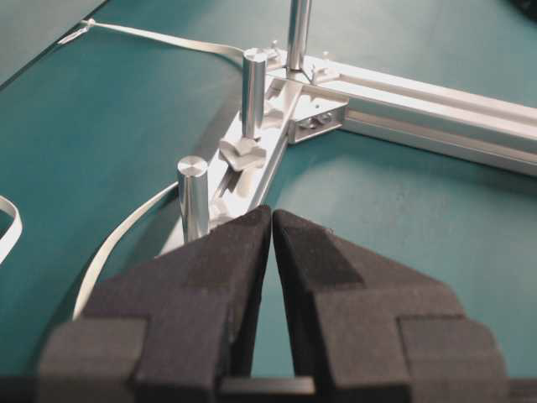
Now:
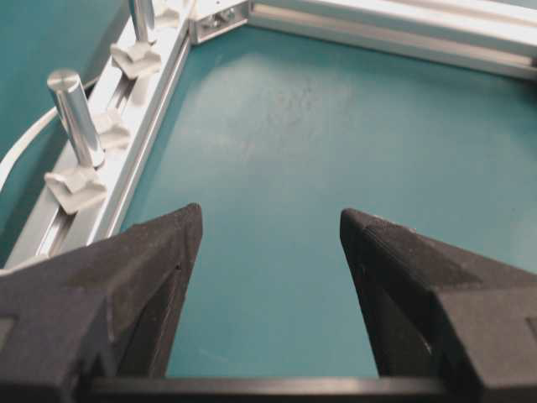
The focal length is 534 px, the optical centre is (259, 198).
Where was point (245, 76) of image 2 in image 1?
[339, 177]
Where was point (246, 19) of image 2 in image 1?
[340, 124]
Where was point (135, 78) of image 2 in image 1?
[241, 171]
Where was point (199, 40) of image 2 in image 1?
[295, 140]
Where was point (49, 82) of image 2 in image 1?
[181, 167]
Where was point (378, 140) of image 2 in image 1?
[476, 249]
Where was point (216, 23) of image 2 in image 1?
[312, 125]
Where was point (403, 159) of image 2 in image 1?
[502, 270]
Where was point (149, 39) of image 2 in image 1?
[255, 136]
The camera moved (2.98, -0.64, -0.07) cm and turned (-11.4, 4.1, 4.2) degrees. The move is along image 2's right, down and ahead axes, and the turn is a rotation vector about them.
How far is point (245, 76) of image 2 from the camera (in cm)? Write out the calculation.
Match in image 1: (339, 177)
Lens distortion: small
Without the rotation = (339, 177) rotated by (11.4, -4.1, -4.2) degrees = (296, 64)
Parallax in x = 296 - 245 = 51 px
Pixels from centre = 296 - 259 = 37 px
Depth = (focal length * move right - pixels from centre * move ahead) / parallax = (534 * 2.98 - 37 * (-0.07)) / 51 = (1591.32 - (-2.59)) / 51 = 1593.91 / 51 = 31.3 cm
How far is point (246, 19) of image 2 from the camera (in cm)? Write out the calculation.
Match in image 1: (340, 124)
Lens distortion: small
Without the rotation = (340, 124) rotated by (11.4, -4.1, -4.2) degrees = (294, 8)
Parallax in x = 294 - 246 = 48 px
Pixels from centre = 294 - 259 = 35 px
Depth = (focal length * move right - pixels from centre * move ahead) / parallax = (534 * 2.98 - 35 * (-0.07)) / 48 = (1591.32 - (-2.45)) / 48 = 1593.77 / 48 = 33.2 cm
